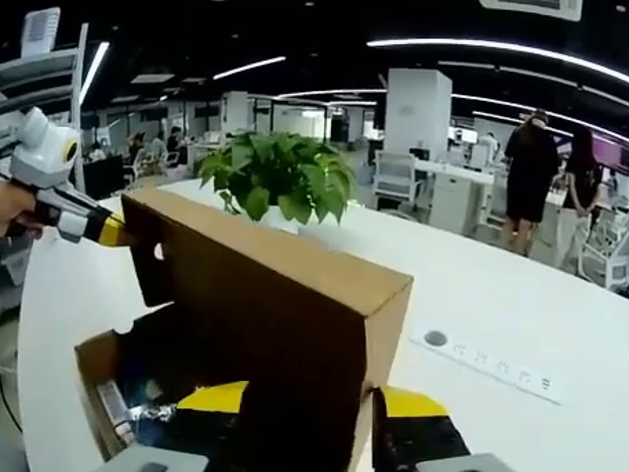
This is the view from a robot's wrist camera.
what is distance of the point at (497, 443) to the camera
Answer in metres.

Approx. 0.23 m

What's the z-distance of the point at (100, 340) from the camera? Answer in metres.

Approx. 0.27 m

Compare the shoe box located at (112, 371) with the point at (421, 169): which one is closer to the camera?

The shoe box located at (112, 371)

Could you estimate how far the point at (501, 126) is from the camera? Answer in metres.

Approx. 5.21 m

The point at (77, 187) closer than 3.4 m to the lens?

Yes

Find the depth of the point at (425, 68). Answer in metres.

Approx. 4.63 m

what depth is the point at (465, 127) at
Answer in metres.

Approx. 5.64 m

